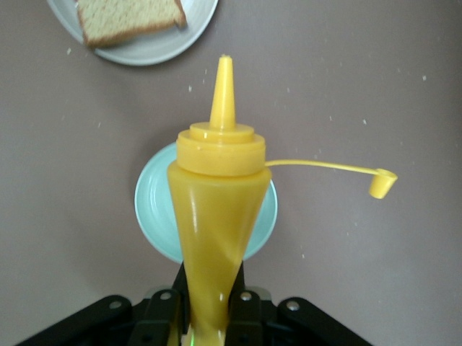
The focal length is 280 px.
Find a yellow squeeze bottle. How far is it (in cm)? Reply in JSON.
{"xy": [219, 176], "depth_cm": 10.7}
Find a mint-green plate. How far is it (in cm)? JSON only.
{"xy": [153, 198], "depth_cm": 40.1}
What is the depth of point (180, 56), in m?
0.35
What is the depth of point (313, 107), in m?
0.37
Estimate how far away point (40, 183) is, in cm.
40.5
